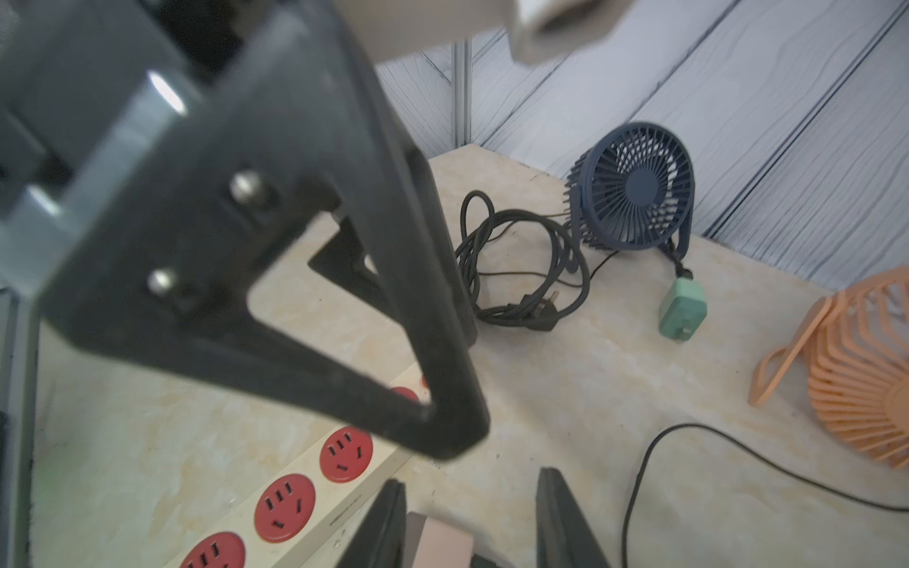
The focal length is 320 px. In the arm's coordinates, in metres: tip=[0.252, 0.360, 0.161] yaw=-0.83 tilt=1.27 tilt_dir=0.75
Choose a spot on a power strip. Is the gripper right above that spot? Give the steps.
Power strip: pixel (270, 515)
Where the gripper would land: (467, 487)
Error right in the image ≈ -0.120 m
Error up in the image ≈ 0.023 m, ignoring height (the point only appears below the landing spot because of the viewpoint)
Image right, in the arm's axes = (cos(yaw), sin(yaw)) = (cos(-0.83), sin(-0.83)) = (0.675, -0.738)
Image up, in the arm's axes = (-sin(yaw), cos(yaw)) = (0.738, 0.675)
Move = error right × image right + error up × image up = -0.120 × (0.675, -0.738) + 0.023 × (0.738, 0.675) = (-0.064, 0.104) m
Target = tip + move = (0.252, 0.360) + (-0.064, 0.104) = (0.188, 0.464) m
Length of the move = √((-0.064)² + 0.104²) = 0.122 m
Lined up (within 0.02 m)? 0.122 ≥ 0.02, so no
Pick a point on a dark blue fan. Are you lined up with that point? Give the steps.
Dark blue fan: pixel (629, 186)
Where the gripper would land: (467, 487)
Error right in the image ≈ 0.182 m
Error up in the image ≈ 0.297 m
Image right, in the arm's axes = (cos(yaw), sin(yaw)) = (cos(-0.83), sin(-0.83)) = (0.675, -0.738)
Image up, in the arm's axes = (-sin(yaw), cos(yaw)) = (0.738, 0.675)
Move = error right × image right + error up × image up = 0.182 × (0.675, -0.738) + 0.297 × (0.738, 0.675) = (0.342, 0.066) m
Target = tip + move = (0.252, 0.360) + (0.342, 0.066) = (0.594, 0.426) m
Length of the move = √(0.342² + 0.066²) = 0.348 m
Lined up (within 0.02 m)? 0.348 ≥ 0.02, so no
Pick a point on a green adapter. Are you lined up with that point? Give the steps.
Green adapter: pixel (683, 308)
Where the gripper would land: (467, 487)
Error right in the image ≈ 0.202 m
Error up in the image ≈ 0.176 m
Image right, in the arm's axes = (cos(yaw), sin(yaw)) = (cos(-0.83), sin(-0.83)) = (0.675, -0.738)
Image up, in the arm's axes = (-sin(yaw), cos(yaw)) = (0.738, 0.675)
Move = error right × image right + error up × image up = 0.202 × (0.675, -0.738) + 0.176 × (0.738, 0.675) = (0.266, -0.030) m
Target = tip + move = (0.252, 0.360) + (0.266, -0.030) = (0.518, 0.330) m
Length of the move = √(0.266² + (-0.030)²) = 0.268 m
Lined up (within 0.02 m)? 0.268 ≥ 0.02, so no
